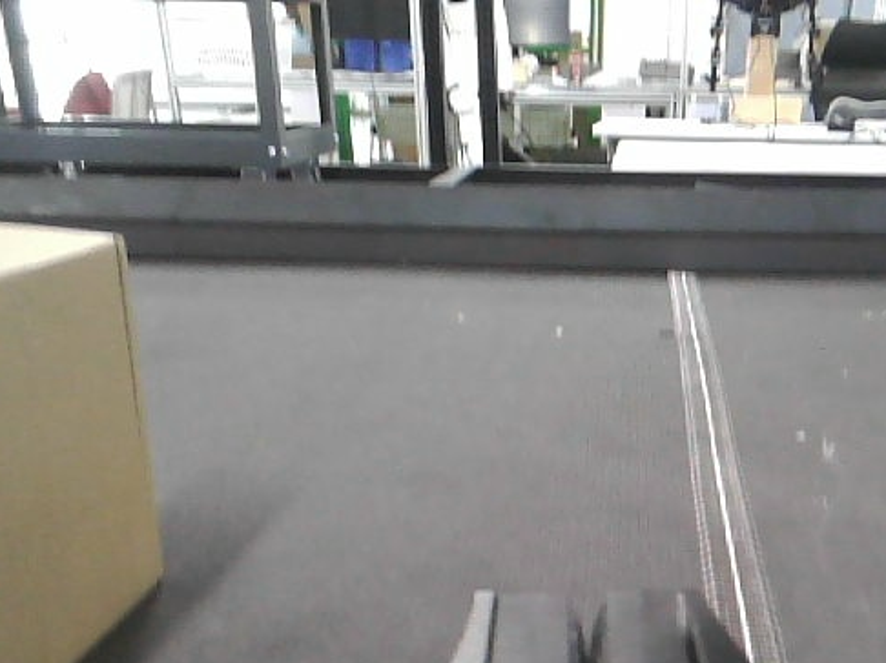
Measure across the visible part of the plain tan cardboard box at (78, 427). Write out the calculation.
True size ≈ 16.8 cm
Edge pixels: (78, 232), (78, 660)
Size in pixels = 660 − 232 = 428 px
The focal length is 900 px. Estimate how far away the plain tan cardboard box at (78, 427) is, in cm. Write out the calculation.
Distance from the camera = focal length × true size / size in pixels = 900 × 16.8 / 428 = 35.3 cm
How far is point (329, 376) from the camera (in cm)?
65.2
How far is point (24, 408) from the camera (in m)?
0.32
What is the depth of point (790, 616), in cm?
38.6
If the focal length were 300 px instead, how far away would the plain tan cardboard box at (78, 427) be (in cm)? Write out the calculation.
Distance from the camera = focal length × true size / size in pixels = 300 × 16.8 / 428 = 11.8 cm
